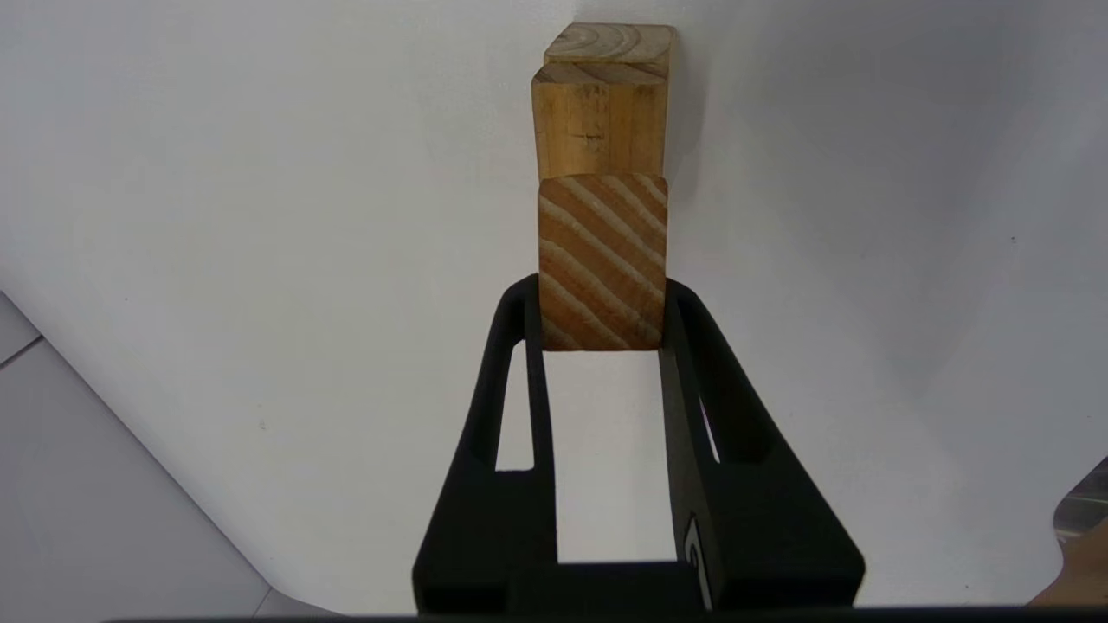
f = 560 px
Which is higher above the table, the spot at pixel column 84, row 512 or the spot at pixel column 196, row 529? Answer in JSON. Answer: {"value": "spot at pixel column 84, row 512"}
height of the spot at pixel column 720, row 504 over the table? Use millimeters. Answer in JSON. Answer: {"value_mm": 120}
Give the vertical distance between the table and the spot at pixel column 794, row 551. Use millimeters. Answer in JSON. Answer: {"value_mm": 125}
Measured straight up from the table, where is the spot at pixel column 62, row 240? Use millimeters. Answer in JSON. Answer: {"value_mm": 0}
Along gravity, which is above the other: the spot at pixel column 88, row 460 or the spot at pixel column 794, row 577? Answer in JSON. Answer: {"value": "spot at pixel column 794, row 577"}
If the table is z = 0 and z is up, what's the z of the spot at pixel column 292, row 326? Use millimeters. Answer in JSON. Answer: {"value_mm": 0}
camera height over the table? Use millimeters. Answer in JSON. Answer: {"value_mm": 162}
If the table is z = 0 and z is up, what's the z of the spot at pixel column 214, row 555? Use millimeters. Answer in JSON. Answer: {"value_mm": 20}
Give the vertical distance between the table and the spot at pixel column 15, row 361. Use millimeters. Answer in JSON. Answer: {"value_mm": 21}
